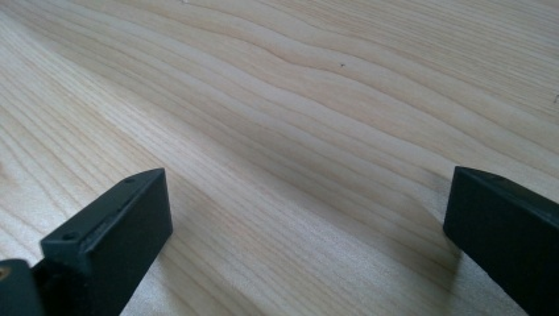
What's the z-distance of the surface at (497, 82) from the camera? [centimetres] 9.0
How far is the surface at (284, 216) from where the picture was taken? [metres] 0.072
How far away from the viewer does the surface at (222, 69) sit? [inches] 3.7
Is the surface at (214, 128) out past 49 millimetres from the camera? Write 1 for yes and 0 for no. 1
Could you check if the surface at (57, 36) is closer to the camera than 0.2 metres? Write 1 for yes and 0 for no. 1
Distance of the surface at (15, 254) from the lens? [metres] 0.068
